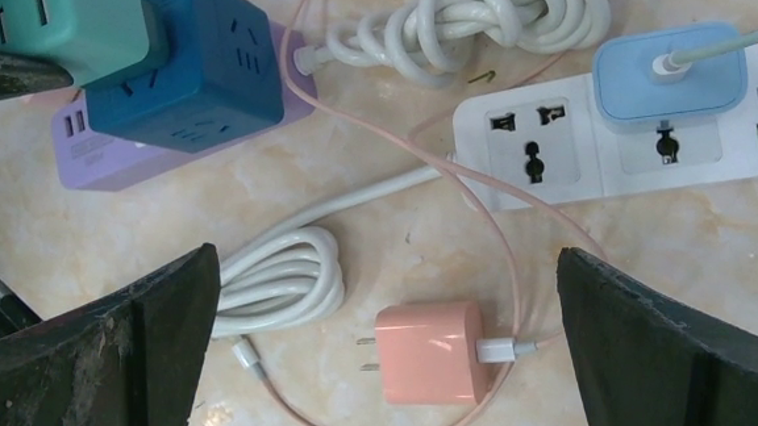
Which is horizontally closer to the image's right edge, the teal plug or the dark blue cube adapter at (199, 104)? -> the dark blue cube adapter
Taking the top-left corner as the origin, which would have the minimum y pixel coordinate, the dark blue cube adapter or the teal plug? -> the teal plug
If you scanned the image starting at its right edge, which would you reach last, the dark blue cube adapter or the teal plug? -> the teal plug
